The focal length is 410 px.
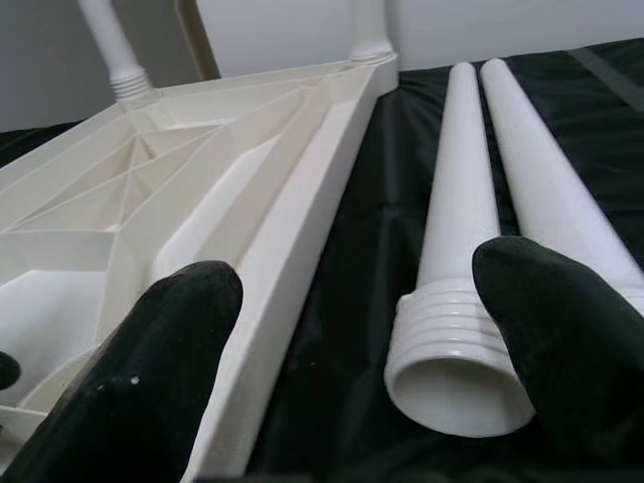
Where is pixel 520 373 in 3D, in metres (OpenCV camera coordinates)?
(0.039, 0.027, 0.079)

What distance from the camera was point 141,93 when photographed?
480 millimetres

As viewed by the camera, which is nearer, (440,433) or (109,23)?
(440,433)

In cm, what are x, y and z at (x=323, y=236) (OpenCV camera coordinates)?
(0.1, 0.0, 22.5)

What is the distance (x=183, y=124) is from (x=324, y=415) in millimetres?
435

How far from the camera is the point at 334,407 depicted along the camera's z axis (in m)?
0.14

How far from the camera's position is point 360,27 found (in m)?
0.43

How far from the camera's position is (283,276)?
0.17 metres

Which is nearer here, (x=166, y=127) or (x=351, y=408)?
(x=351, y=408)

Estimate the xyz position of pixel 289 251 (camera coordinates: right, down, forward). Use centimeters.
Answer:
(-1.4, 0.7, 17.8)

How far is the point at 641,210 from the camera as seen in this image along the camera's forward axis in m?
0.20

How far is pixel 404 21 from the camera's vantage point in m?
0.50

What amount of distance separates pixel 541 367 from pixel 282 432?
97 millimetres

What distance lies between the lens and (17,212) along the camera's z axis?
1.007 ft

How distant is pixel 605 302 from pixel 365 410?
3.78 inches

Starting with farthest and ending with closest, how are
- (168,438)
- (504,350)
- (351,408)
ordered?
(351,408)
(504,350)
(168,438)

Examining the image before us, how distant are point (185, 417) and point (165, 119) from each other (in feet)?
1.58

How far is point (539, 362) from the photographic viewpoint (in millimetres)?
73

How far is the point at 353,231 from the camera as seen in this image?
243mm

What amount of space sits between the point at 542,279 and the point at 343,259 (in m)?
0.15

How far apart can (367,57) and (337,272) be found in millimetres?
304

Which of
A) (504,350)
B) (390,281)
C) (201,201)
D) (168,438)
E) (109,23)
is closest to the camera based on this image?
(168,438)
